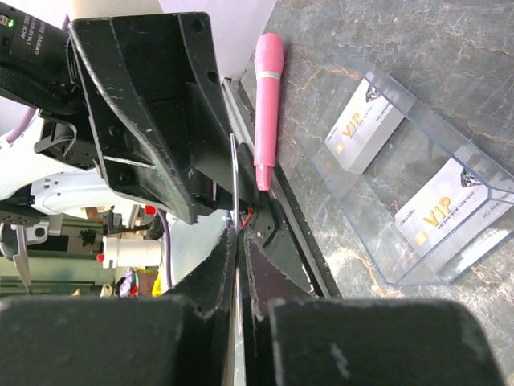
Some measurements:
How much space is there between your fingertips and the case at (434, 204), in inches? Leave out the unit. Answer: 8.0
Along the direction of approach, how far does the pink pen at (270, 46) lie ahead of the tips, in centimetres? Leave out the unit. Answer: 42.0
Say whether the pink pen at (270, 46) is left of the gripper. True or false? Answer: false
